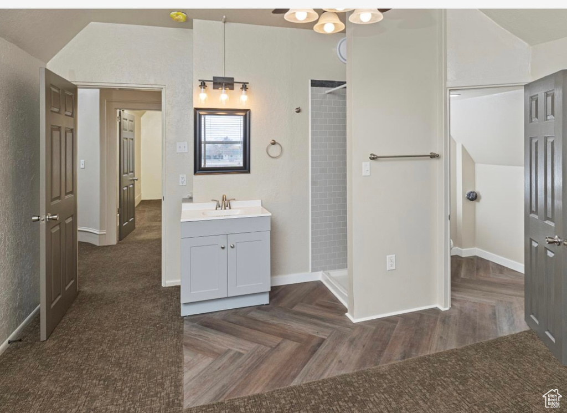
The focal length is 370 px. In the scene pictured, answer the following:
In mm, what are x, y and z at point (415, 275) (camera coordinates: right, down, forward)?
(1136, 593, 3227)

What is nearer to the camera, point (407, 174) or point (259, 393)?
point (259, 393)

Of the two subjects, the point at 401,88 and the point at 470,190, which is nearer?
the point at 401,88

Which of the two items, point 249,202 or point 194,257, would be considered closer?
point 194,257

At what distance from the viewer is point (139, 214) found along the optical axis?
8562 millimetres

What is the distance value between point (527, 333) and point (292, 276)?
2.11m

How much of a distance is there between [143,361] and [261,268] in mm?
1230

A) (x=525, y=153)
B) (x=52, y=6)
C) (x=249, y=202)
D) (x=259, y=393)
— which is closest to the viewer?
(x=52, y=6)

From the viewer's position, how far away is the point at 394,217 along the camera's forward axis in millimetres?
3115

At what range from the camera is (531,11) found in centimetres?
268

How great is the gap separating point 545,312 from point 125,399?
9.14ft

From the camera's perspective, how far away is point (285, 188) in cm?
387

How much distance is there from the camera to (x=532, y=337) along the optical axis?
2.72 m

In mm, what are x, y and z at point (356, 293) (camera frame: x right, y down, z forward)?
(598, 714, 3066)

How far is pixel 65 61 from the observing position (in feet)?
11.3

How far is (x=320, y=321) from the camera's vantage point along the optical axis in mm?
3074

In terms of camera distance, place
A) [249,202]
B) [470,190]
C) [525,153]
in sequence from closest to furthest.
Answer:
1. [525,153]
2. [249,202]
3. [470,190]

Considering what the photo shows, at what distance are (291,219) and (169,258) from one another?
4.38 feet

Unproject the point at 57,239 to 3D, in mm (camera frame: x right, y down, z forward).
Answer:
(-1798, 260, 2977)

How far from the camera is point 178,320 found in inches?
122

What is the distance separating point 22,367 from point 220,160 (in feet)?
7.24

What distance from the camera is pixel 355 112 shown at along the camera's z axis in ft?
9.64

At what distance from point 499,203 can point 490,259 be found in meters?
0.71
